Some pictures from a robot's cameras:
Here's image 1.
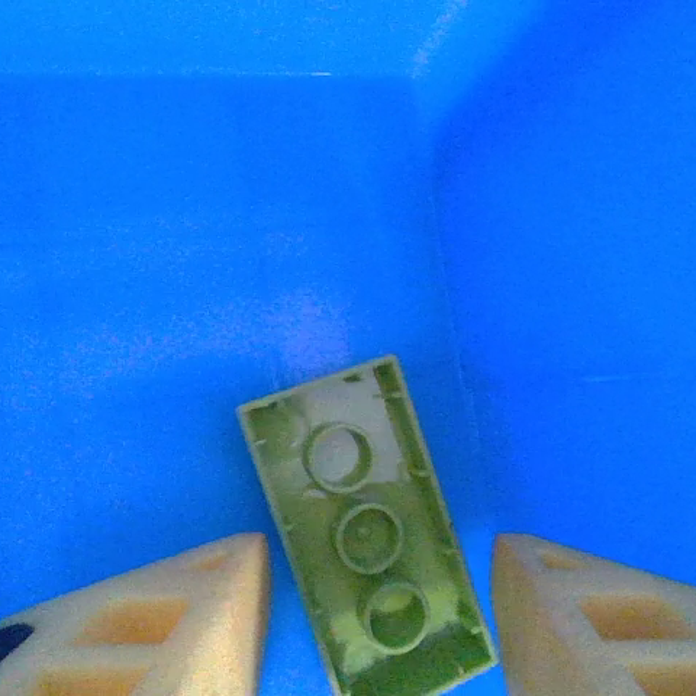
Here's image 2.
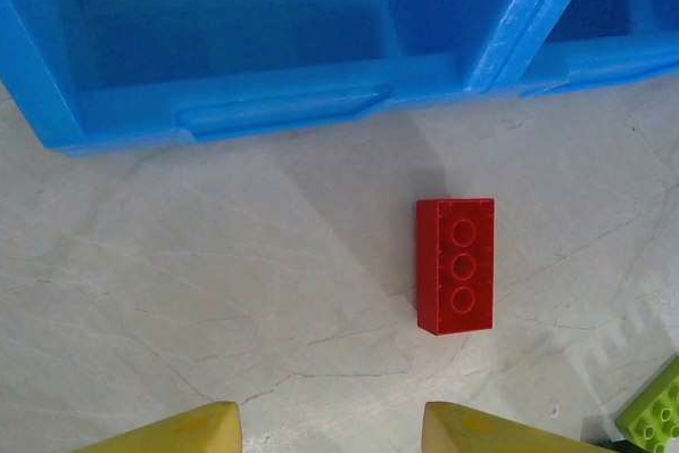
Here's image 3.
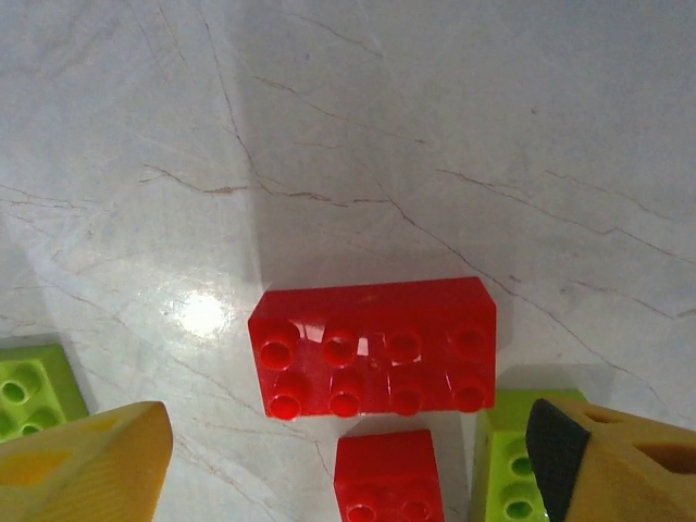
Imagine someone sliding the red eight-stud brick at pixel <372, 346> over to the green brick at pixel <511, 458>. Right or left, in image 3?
right
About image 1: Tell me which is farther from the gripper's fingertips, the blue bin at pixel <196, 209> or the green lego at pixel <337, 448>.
the blue bin
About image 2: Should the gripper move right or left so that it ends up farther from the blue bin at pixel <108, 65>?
right
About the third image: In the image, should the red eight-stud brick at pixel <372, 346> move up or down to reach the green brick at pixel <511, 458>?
down
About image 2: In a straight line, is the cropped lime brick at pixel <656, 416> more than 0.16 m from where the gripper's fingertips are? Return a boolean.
true
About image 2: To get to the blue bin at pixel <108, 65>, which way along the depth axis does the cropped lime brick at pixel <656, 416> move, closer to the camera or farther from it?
closer
